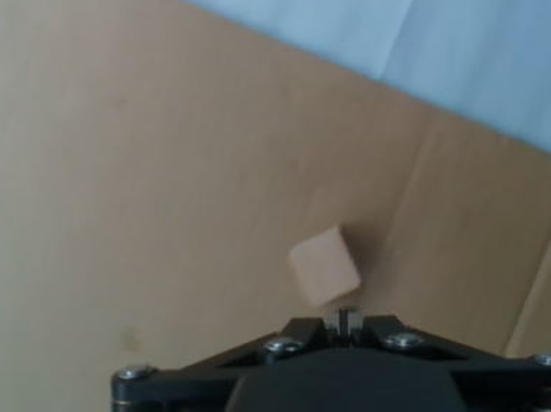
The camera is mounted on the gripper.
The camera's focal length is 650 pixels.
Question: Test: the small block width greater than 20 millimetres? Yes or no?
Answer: yes

